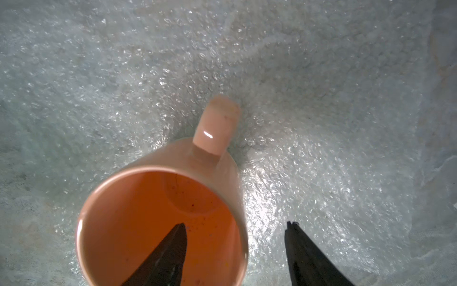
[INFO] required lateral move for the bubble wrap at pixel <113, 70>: left
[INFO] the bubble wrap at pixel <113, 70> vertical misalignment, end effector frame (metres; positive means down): -0.08
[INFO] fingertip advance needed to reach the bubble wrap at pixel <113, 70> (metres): 0.10
